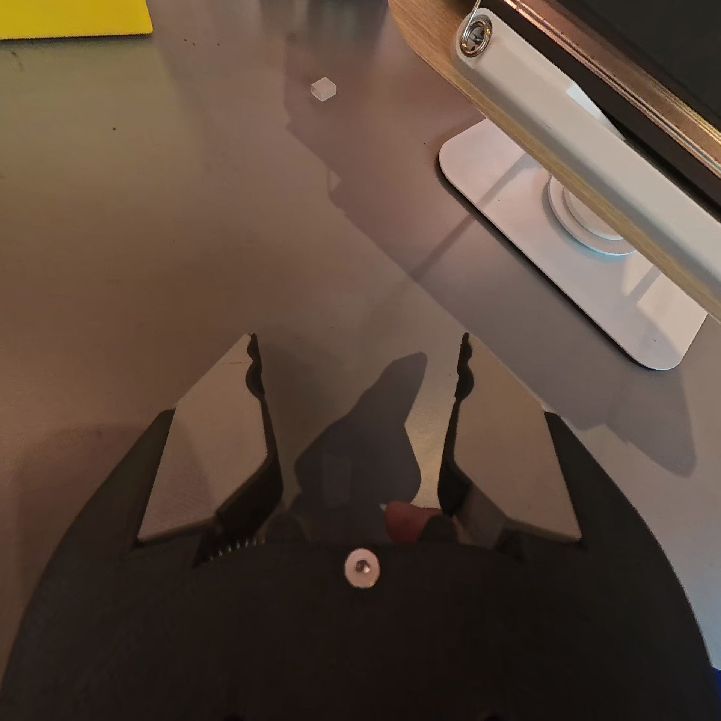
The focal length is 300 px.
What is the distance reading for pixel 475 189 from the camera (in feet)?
0.721

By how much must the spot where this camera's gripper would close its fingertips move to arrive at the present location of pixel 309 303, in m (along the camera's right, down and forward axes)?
(-0.028, -0.018, 0.017)

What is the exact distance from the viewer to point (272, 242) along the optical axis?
0.177 m

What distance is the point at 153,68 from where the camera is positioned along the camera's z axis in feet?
0.649

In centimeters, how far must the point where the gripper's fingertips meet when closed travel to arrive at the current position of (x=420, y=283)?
6.2

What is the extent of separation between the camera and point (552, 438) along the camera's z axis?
0.079m

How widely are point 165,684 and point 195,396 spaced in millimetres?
66

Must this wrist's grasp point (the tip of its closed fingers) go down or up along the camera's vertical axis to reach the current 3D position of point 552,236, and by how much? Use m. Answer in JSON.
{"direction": "up", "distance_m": 0.077}

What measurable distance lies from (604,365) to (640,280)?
83 mm

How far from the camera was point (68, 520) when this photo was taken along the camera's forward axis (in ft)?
0.392

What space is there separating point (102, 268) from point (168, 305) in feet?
0.123

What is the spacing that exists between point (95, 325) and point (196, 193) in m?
0.093

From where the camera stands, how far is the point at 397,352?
0.562 ft

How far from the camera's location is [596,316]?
0.204 m

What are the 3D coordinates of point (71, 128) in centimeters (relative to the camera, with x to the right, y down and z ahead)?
(-16.4, -13.2, 17.2)

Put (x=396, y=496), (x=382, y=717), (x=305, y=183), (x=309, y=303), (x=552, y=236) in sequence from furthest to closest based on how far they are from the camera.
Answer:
(x=552, y=236)
(x=305, y=183)
(x=309, y=303)
(x=396, y=496)
(x=382, y=717)

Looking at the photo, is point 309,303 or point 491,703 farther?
point 309,303

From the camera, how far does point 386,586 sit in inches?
1.88

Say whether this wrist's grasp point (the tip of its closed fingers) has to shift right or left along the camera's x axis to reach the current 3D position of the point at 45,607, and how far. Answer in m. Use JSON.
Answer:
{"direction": "left", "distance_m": 0.050}

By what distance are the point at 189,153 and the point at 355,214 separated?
0.106 metres

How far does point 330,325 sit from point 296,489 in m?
0.085

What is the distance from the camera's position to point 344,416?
0.154 meters

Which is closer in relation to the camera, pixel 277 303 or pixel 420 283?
pixel 277 303

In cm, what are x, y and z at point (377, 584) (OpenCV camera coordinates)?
(0.3, 3.6, 4.9)

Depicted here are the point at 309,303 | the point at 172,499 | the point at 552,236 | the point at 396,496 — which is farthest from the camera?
the point at 552,236

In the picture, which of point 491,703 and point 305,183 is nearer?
point 491,703

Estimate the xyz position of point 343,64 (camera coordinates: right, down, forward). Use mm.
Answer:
(-14, -232, 237)
